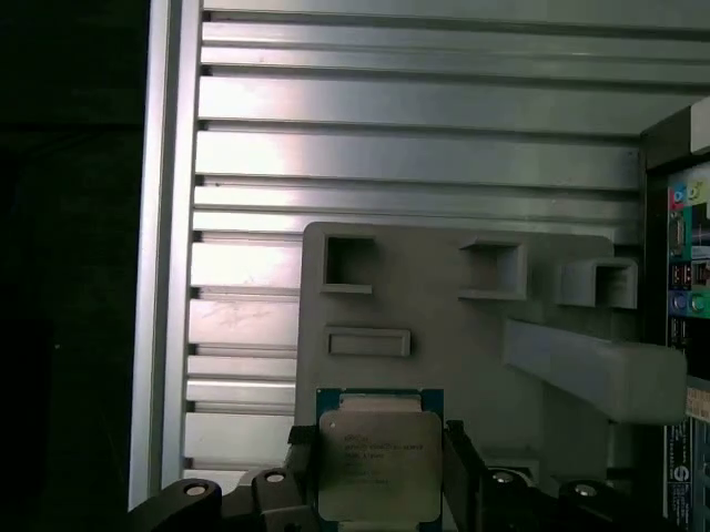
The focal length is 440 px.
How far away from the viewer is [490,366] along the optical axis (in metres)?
0.30

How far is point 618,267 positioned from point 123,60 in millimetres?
1290

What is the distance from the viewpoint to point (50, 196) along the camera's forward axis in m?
1.14

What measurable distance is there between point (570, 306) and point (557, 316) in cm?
1.2

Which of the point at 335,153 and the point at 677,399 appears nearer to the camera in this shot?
the point at 677,399

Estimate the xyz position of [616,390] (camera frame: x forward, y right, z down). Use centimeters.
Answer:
(16.6, 10.0, 4.6)

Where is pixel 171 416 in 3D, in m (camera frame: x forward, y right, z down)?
(0.307, -0.127, 0.102)

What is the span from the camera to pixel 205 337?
309 millimetres

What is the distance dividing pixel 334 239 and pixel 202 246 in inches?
3.87

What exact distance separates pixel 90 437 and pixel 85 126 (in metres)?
0.82

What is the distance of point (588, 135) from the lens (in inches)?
12.44

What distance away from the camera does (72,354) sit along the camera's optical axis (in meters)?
1.14

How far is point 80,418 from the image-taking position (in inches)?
44.96

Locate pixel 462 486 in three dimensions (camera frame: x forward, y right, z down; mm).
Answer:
(122, 30, 60)

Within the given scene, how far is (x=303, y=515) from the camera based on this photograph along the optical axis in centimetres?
9.3

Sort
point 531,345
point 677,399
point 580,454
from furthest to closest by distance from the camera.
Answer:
point 580,454
point 531,345
point 677,399

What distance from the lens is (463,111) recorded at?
0.32m

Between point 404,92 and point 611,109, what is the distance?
0.495 ft

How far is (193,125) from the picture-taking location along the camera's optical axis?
0.31 meters

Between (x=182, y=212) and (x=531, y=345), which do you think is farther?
(x=182, y=212)

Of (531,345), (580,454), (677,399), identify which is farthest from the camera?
(580,454)

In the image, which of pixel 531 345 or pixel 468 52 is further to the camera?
pixel 468 52

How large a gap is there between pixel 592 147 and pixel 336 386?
0.25m
